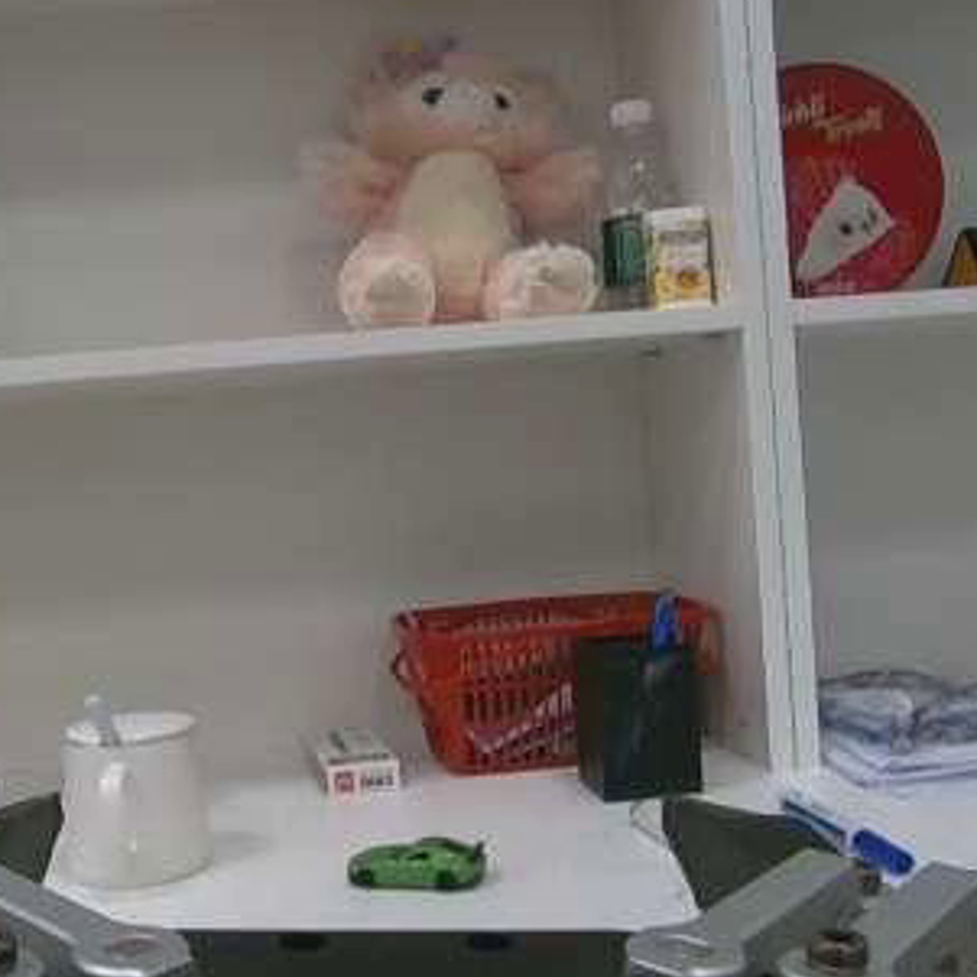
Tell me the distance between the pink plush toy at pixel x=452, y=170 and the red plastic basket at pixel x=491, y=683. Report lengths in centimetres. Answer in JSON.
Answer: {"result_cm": 42}
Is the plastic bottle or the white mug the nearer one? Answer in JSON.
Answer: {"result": "white mug"}
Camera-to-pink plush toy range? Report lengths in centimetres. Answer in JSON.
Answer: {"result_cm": 103}
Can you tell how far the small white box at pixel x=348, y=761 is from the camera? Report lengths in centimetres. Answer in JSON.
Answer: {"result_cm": 100}
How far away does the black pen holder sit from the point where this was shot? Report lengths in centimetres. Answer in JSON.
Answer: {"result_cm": 90}
